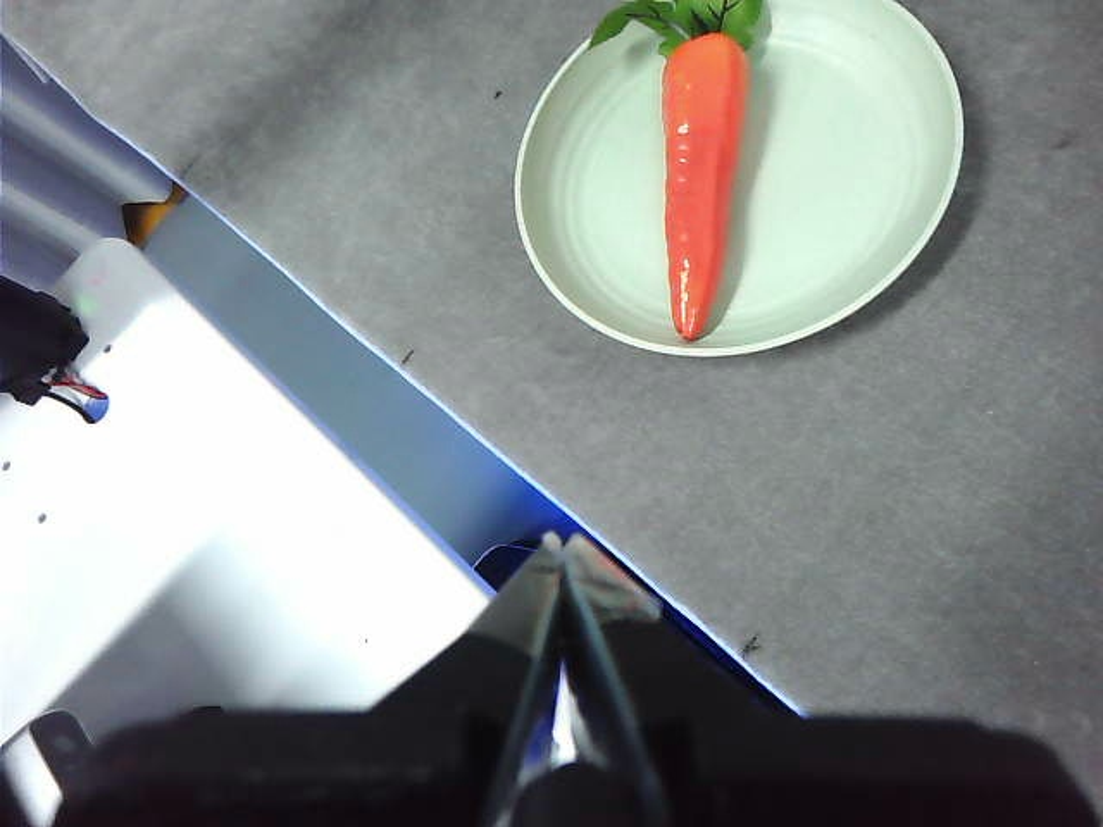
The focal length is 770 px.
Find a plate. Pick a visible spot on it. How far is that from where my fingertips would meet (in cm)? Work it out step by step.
Where the fingertips would meet: at (564, 560), depth ≈ 13.4 cm
Plate: at (828, 192), depth ≈ 35.4 cm
Ahead = object depth - fingertip depth = 35.4 - 13.4 = 22.0 cm
Right of the fingertips ≈ 11.9 cm
Down from the fingertips ≈ -12.5 cm
Straight-line distance = √(ahead² + right² + down²) = √(22.0² + 11.9² + (-12.5)²) = 28.0 cm
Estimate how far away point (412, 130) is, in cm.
44.5
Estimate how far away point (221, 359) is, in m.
0.44
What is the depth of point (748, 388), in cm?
34.2
